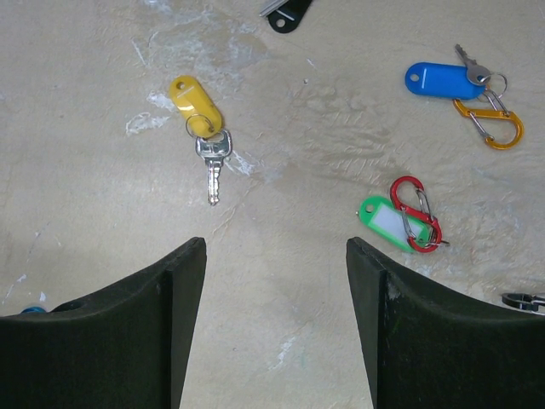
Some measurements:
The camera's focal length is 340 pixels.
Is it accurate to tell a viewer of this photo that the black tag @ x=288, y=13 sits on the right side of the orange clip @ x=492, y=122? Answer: No.
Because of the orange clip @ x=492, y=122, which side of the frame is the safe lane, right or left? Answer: Left.
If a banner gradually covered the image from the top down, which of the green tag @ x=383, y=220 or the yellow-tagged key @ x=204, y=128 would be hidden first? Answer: The yellow-tagged key.
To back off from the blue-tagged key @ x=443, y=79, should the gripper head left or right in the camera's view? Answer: Left.
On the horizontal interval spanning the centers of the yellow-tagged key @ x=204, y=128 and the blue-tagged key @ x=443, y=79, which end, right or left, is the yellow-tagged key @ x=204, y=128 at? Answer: Left.
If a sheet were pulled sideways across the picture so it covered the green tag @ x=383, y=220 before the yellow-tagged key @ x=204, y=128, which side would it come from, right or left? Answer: Right.
